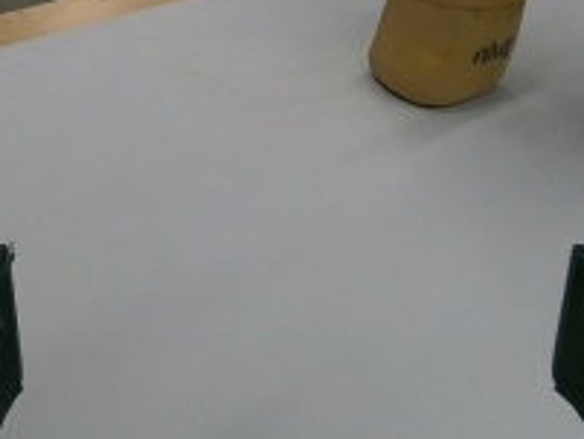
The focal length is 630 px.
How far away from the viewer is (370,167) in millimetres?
333

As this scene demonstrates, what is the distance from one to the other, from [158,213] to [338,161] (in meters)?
0.100

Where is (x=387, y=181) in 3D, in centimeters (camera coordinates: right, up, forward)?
(4.7, 1.9, 32.4)

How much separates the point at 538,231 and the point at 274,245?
0.408 feet

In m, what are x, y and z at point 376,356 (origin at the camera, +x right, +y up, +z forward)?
(0.031, -0.052, 0.242)

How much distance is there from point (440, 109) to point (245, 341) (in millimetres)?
206

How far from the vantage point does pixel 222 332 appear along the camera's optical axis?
9.56 inches

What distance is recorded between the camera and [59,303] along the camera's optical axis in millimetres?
244

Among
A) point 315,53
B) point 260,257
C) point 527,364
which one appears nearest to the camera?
point 527,364

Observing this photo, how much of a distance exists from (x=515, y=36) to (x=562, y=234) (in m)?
0.130

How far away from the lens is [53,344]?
0.230 meters

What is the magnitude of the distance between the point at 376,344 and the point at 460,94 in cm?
18.5

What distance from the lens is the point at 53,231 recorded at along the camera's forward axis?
0.903ft

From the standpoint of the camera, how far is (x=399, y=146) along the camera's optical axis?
13.73 inches

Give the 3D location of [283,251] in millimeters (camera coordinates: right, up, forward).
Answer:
(-5, -14, 280)

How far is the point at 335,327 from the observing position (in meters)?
0.251

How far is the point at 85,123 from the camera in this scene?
1.120 ft

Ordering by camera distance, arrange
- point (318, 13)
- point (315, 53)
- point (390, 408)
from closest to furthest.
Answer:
point (390, 408) < point (315, 53) < point (318, 13)

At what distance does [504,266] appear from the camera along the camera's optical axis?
0.939 ft

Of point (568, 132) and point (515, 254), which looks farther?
point (568, 132)

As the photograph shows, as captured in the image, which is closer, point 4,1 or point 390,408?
point 390,408

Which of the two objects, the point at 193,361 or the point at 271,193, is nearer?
the point at 193,361

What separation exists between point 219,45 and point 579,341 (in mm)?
365
